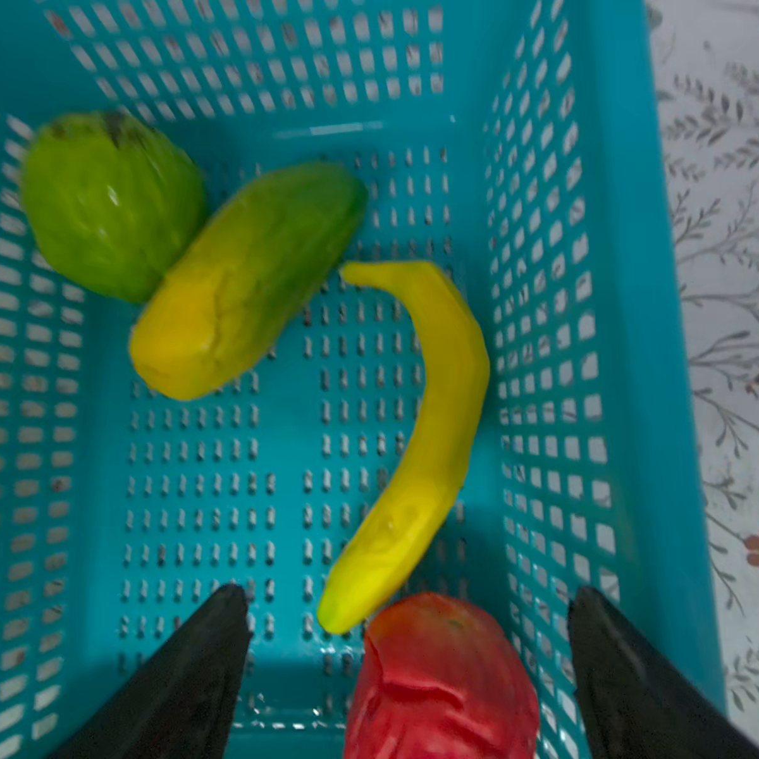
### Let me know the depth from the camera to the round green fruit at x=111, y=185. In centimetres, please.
Around 15.7 centimetres.

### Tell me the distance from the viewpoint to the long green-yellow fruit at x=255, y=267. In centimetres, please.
Looks like 17.1 centimetres.

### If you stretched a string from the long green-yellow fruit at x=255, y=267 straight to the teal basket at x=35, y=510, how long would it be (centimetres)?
About 13.8 centimetres.

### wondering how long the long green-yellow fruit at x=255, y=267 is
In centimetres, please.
close to 11.8 centimetres

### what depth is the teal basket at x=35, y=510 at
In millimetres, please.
About 183 millimetres.

